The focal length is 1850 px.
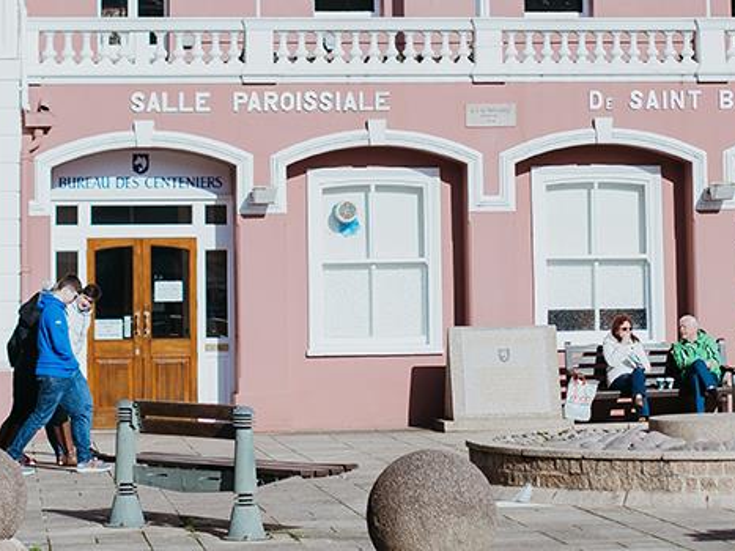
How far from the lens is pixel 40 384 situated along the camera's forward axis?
15441mm

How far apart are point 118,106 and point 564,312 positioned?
5615 mm

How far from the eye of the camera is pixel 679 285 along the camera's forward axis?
848 inches

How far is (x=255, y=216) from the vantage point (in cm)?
2069

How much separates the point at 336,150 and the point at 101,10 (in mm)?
3870

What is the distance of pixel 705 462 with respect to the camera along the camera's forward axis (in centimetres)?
1262

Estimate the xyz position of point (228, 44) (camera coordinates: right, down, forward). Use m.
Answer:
(-1.57, -2.61, 20.99)

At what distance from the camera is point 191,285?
21.1 m

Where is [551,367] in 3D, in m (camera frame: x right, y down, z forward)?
(1.99, 0.99, 20.00)

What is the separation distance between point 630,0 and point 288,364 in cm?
657

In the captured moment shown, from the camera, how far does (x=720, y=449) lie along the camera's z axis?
12856 millimetres

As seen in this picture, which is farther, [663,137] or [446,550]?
[663,137]

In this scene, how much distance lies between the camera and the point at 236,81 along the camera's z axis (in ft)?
67.8

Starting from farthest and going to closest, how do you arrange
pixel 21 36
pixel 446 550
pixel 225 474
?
1. pixel 21 36
2. pixel 225 474
3. pixel 446 550

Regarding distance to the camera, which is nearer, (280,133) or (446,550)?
(446,550)

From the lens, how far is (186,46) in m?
20.9

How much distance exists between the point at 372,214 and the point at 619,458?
8.80 m

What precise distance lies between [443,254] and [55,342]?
676cm

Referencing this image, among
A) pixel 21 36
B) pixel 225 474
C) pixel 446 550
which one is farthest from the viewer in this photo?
pixel 21 36

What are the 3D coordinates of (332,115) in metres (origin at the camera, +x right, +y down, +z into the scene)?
(-0.39, -1.79, 20.77)

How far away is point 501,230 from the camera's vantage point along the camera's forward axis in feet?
68.8

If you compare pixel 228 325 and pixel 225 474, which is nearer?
pixel 225 474

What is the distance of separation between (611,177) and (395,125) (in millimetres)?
2640
